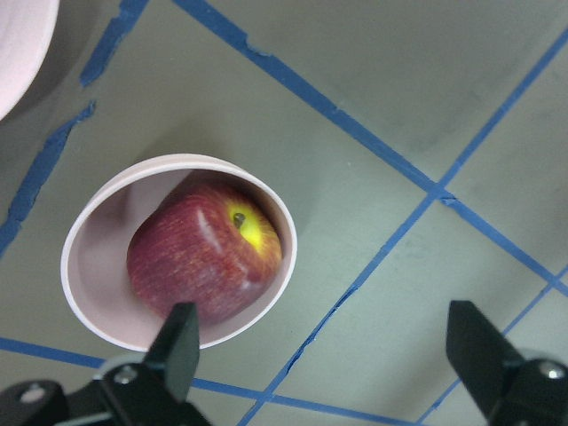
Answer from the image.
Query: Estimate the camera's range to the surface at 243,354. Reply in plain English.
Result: The camera is separated from the surface at 243,354 by 34.3 cm.
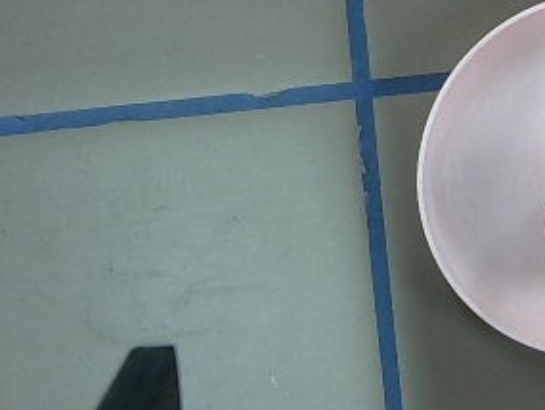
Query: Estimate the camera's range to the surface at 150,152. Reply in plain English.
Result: The camera is separated from the surface at 150,152 by 50.4 cm.
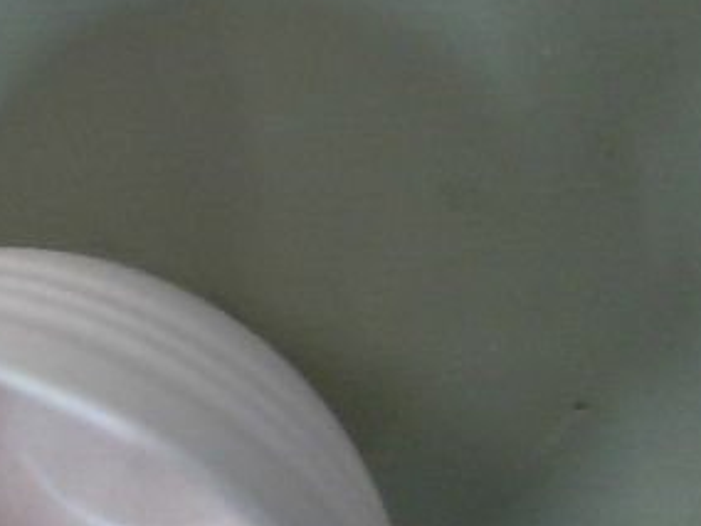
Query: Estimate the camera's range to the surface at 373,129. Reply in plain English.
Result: The camera is separated from the surface at 373,129 by 16.9 cm.
